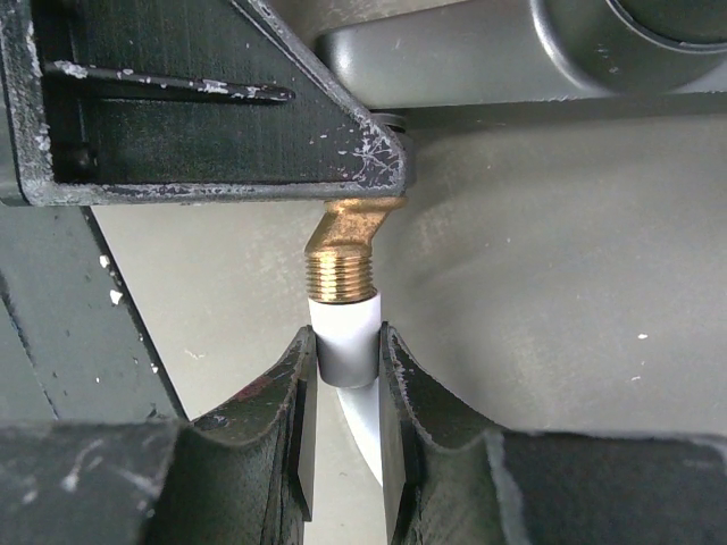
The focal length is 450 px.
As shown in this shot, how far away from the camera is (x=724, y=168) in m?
0.147

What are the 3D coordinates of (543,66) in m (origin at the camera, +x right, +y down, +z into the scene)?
(0.048, -0.056, 0.117)

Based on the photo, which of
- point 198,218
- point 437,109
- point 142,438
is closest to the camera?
point 142,438

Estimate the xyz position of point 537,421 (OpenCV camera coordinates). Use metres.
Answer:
(0.068, 0.056, 0.171)

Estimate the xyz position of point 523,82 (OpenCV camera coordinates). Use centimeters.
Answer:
(4.3, -5.2, 11.9)

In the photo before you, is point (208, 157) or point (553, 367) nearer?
point (208, 157)

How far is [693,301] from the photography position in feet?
0.504

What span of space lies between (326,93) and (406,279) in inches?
3.40

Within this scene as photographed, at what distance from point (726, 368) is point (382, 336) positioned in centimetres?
12.4

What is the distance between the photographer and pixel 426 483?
0.201 ft

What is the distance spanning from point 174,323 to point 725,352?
0.218 meters

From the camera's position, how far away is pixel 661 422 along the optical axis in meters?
0.161

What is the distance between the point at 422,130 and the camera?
168mm

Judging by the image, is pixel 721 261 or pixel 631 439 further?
pixel 721 261

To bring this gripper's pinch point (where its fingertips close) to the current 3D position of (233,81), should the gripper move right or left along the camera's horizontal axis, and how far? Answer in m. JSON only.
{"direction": "left", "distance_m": 0.026}

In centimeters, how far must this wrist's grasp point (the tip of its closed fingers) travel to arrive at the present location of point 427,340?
4.1

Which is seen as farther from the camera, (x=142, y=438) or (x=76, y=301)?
(x=76, y=301)

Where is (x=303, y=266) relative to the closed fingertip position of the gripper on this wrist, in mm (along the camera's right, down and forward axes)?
(-21, -24, 36)

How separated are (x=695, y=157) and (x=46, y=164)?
0.184 m

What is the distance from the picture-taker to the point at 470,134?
0.536ft

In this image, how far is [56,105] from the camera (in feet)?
0.264

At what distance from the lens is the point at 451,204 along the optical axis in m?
0.169

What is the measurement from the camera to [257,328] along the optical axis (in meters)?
0.194

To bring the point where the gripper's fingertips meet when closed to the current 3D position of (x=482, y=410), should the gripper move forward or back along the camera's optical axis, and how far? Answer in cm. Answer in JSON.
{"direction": "forward", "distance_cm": 2.7}

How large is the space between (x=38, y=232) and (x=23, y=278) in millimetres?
25

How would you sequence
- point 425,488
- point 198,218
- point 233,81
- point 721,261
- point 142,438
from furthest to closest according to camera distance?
point 198,218, point 721,261, point 233,81, point 425,488, point 142,438

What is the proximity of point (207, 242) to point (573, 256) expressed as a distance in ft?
0.487
